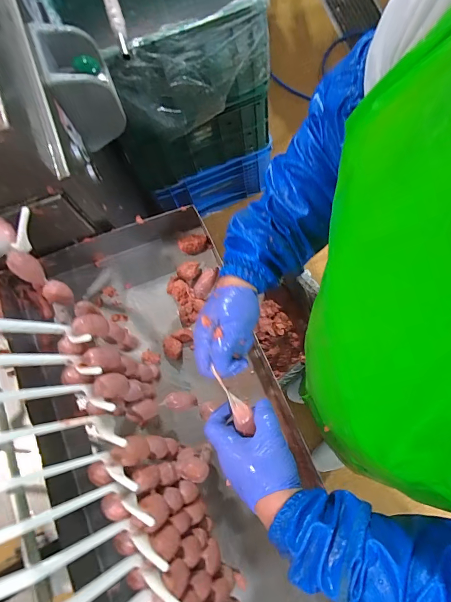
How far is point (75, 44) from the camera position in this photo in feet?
2.525

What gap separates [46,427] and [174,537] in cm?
18.4

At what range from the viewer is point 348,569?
257mm

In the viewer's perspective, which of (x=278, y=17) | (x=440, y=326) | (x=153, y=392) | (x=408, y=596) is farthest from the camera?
(x=278, y=17)

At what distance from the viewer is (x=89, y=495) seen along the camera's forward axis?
1.178ft

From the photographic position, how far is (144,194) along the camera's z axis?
4.238ft

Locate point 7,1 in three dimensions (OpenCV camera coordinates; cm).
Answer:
(-35.7, -50.2, 70.3)

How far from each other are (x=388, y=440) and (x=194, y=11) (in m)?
1.300

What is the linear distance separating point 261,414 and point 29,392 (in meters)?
0.234

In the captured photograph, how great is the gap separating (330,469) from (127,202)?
1.178m

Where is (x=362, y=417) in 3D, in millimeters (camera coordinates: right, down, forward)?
(130, 111, 294)

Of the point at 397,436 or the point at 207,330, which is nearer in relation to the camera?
the point at 397,436

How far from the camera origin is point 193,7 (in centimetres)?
111.0

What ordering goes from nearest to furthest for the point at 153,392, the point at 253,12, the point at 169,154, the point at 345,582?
the point at 345,582, the point at 153,392, the point at 253,12, the point at 169,154

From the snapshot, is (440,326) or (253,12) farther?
(253,12)

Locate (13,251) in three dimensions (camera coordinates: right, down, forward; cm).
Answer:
(-24.8, -5.3, 47.3)

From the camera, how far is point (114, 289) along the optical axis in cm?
77.0

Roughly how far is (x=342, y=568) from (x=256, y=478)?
0.115 meters

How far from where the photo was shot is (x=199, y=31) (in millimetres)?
898

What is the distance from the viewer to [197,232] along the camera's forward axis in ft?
2.566

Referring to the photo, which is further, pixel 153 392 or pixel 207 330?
pixel 153 392

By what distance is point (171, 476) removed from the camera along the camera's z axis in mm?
441

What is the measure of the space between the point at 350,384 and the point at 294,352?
0.725 meters
